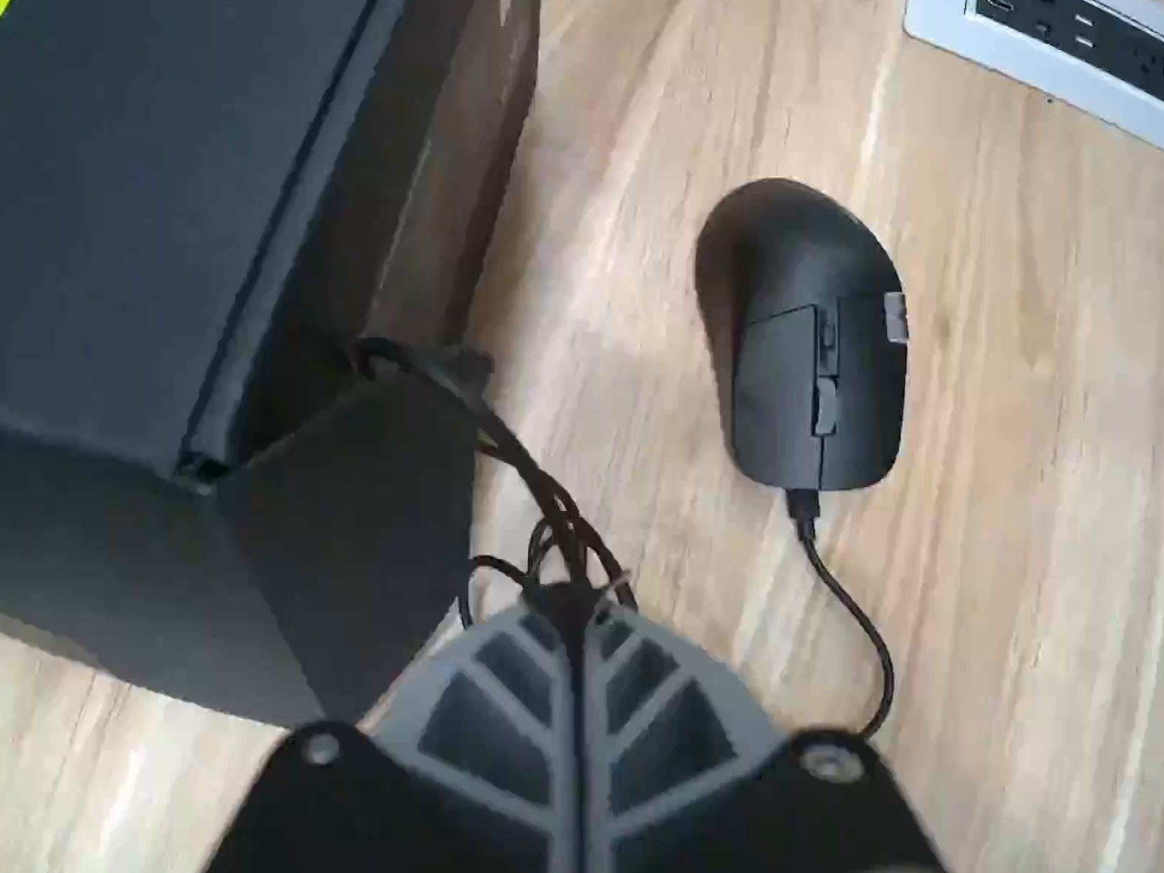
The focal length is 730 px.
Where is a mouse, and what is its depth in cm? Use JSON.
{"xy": [799, 339], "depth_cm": 23.9}
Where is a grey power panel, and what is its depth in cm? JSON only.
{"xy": [1107, 54], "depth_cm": 34.3}
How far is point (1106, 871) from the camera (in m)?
0.23
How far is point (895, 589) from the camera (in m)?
0.25
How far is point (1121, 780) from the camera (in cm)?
23.5
